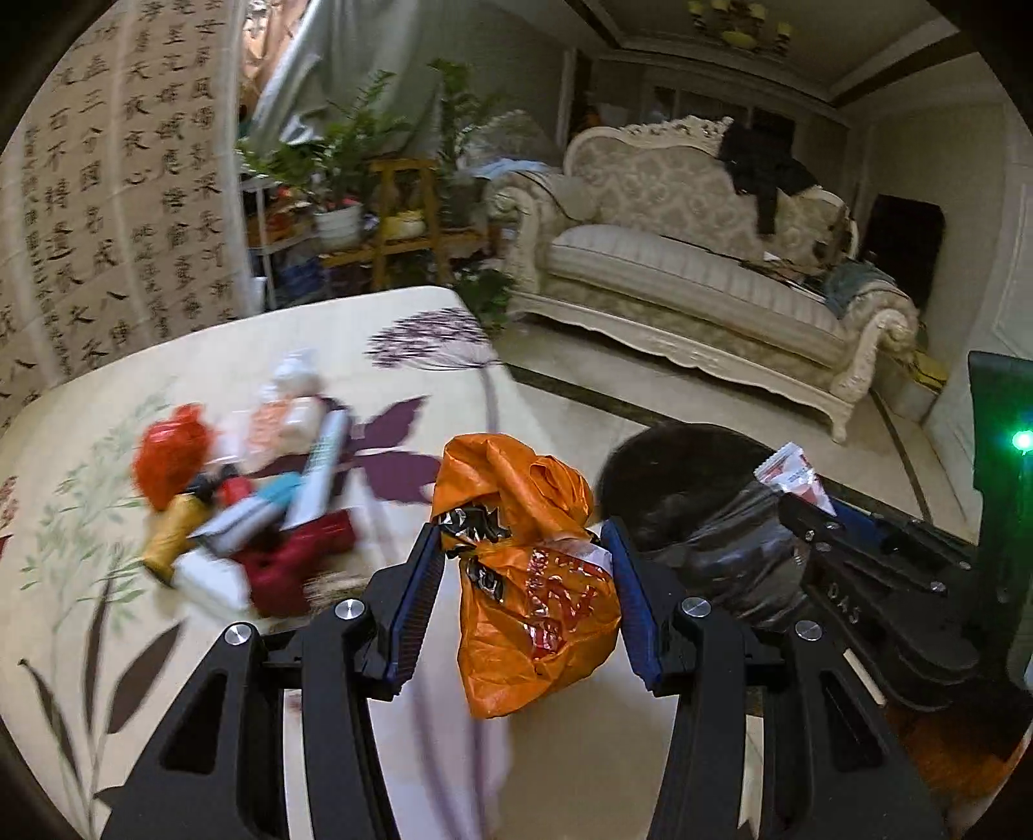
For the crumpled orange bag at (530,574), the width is 0.04 m.
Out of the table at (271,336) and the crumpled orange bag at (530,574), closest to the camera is the crumpled orange bag.
